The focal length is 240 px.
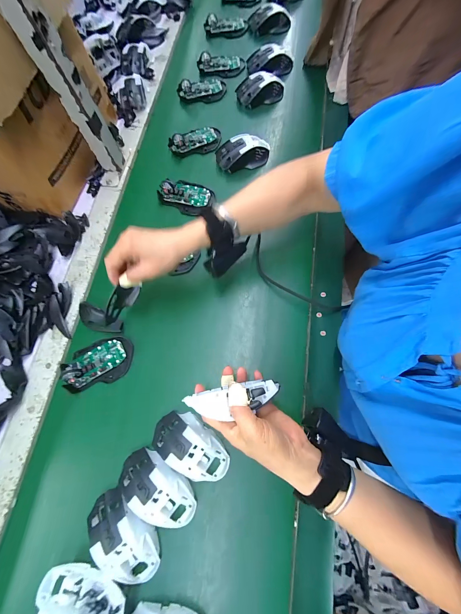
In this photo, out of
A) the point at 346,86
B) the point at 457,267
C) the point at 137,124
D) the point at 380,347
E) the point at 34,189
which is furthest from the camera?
the point at 137,124

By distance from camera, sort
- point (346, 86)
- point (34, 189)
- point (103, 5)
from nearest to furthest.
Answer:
1. point (34, 189)
2. point (346, 86)
3. point (103, 5)

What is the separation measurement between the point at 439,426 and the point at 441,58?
62.3 centimetres

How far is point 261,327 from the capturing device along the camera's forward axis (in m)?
0.404

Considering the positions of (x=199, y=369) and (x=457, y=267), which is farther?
(x=199, y=369)

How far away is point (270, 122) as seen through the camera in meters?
0.575

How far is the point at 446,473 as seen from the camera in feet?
0.559

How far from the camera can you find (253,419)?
0.239 meters

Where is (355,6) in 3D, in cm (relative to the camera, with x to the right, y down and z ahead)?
(23.5, -55.2, 48.8)

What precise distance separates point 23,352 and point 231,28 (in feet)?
3.091

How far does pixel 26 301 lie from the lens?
1.427ft

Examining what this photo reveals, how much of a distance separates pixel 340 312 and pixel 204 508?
357 mm

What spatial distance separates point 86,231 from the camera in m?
0.507

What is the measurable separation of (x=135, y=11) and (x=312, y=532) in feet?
4.029

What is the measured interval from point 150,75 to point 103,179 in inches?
13.22

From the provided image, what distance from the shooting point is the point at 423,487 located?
0.188 m

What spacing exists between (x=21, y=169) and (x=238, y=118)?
0.450m

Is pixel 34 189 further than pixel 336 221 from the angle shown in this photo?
Yes

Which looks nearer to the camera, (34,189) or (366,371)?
(366,371)

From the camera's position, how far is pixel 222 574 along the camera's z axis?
0.980 feet

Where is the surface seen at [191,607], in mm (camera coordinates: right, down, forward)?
(-48, 378, 277)

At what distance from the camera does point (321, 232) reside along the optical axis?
16.50 inches

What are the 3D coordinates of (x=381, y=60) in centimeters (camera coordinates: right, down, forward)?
(28.1, -44.9, 47.5)
